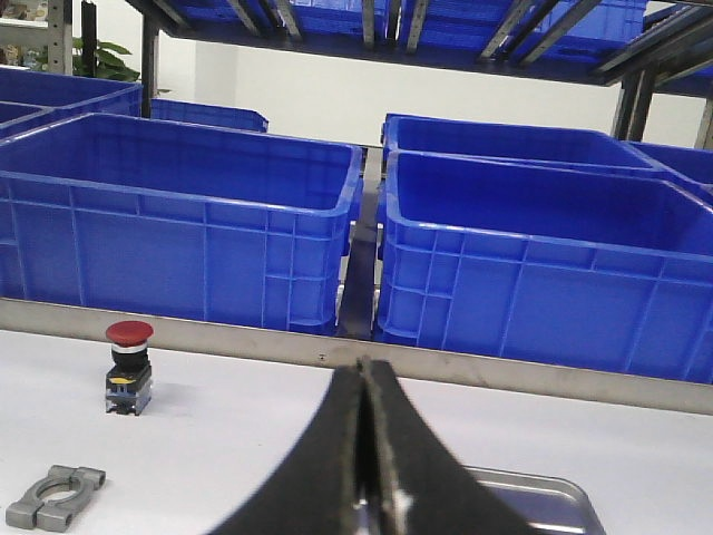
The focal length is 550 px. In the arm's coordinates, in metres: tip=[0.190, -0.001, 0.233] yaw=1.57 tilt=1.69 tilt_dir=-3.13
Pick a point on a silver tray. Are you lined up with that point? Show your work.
Silver tray: at (553, 504)
Spot straight below the gripper: below the picture
Error right in the picture ≈ 0.167 m
Error up in the picture ≈ 0.268 m
Picture right, in the arm's axes = (cos(yaw), sin(yaw)) = (cos(1.57), sin(1.57)) = (0.001, 1.000)
Picture up, in the arm's axes = (-sin(yaw), cos(yaw)) = (-1.000, 0.001)
Move = error right * picture right + error up * picture up = 0.167 * (0.001, 1.000) + 0.268 * (-1.000, 0.001) = (-0.268, 0.167) m
New position = tip + move = (0.190, -0.001) + (-0.268, 0.167) = (-0.078, 0.166) m
Distance to move = sqrt((-0.268)^2 + 0.167^2) = 0.316 m
Lined up (within 0.02 m)? 0.316 >= 0.02, so no
